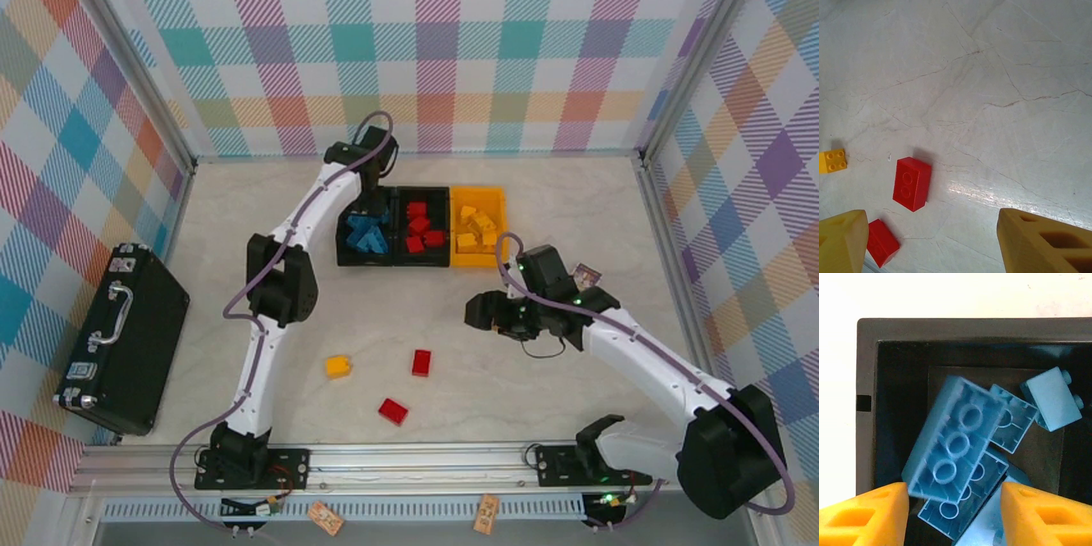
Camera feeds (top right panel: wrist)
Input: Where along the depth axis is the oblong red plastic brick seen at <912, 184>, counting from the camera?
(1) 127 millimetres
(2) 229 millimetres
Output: 2
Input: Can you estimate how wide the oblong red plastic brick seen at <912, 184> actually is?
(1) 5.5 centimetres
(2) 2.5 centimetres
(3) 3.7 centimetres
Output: 3
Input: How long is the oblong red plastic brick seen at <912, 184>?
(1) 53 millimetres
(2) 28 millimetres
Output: 1
